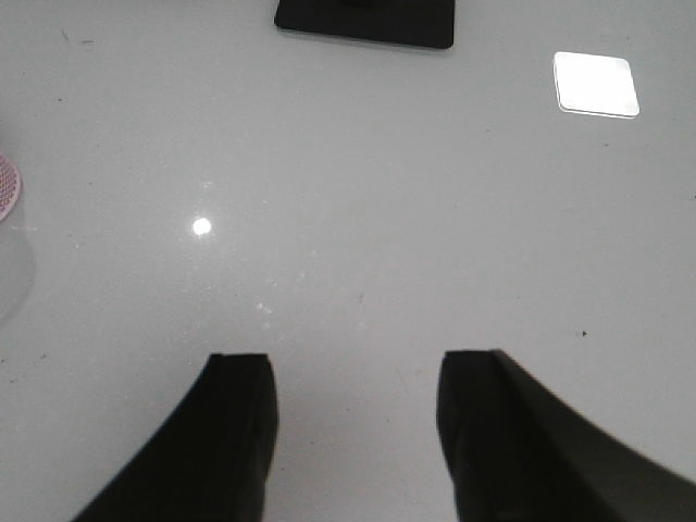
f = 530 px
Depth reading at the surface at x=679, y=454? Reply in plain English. I'd say 0.324 m.
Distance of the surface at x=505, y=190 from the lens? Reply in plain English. I'd say 0.413 m.
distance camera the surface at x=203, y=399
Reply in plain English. Approximately 0.096 m.
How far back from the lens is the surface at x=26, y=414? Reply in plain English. 0.315 m from the camera.
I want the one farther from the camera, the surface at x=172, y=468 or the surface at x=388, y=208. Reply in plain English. The farther one is the surface at x=388, y=208.
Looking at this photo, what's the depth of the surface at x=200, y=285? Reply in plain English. I'd say 0.360 m.
